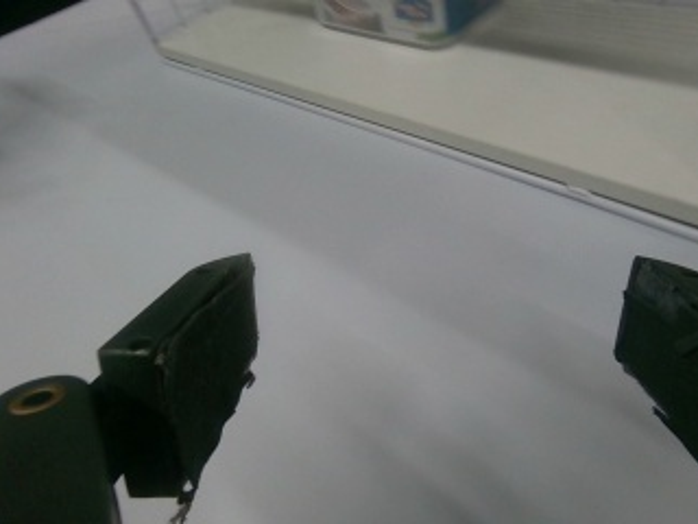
Operator: What's the range from the camera to the spot at pixel (160, 153)? Answer in cm. Answer in a sentence.
Robot: The camera's distance to the spot at pixel (160, 153) comes out to 29.6cm.
Operator: Can you tell how far the spot at pixel (267, 367) is from the camera? Answer in cm. Answer in a sentence.
Robot: The distance from the camera to the spot at pixel (267, 367) is 17.8cm.
Operator: Identify the one closer to the camera: the spot at pixel (574, 97) or the spot at pixel (169, 356). Answer in a sentence.
Robot: Checking the spot at pixel (574, 97) against the spot at pixel (169, 356), the one with less depth is the spot at pixel (169, 356).
Operator: For the spot at pixel (374, 230) and the spot at pixel (64, 394), how much farther from the camera is the first? Answer in cm. Answer in a sentence.
Robot: The difference in camera distance, the spot at pixel (374, 230) minus the spot at pixel (64, 394), is 14.7cm.
Operator: how far apart the spot at pixel (160, 153) and the spot at pixel (169, 356)
Answer in cm. Answer in a sentence.
Robot: The actual distance between the spot at pixel (160, 153) and the spot at pixel (169, 356) is close to 25.8cm.
Operator: Compute the depth of the spot at pixel (555, 225) in camera coordinates. Answer in cm. Answer in a sentence.
Robot: The image puts the spot at pixel (555, 225) at a depth of 19.0cm.
Operator: How far off is the spot at pixel (267, 367) from the spot at pixel (574, 97)? Answer in cm. Answer in a sentence.
Robot: The distance of the spot at pixel (574, 97) from the spot at pixel (267, 367) is about 18.8cm.
